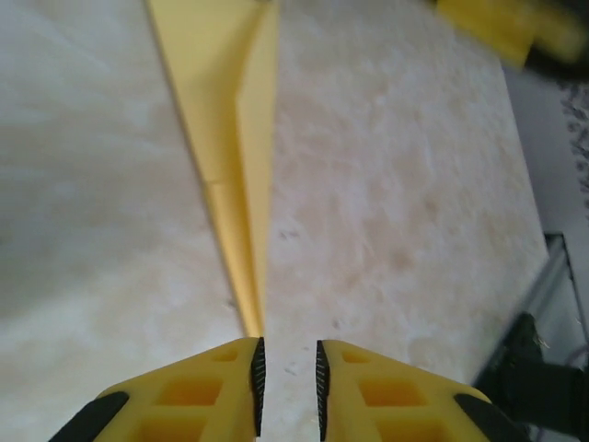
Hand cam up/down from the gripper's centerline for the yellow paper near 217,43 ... Up
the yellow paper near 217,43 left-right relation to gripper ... Left
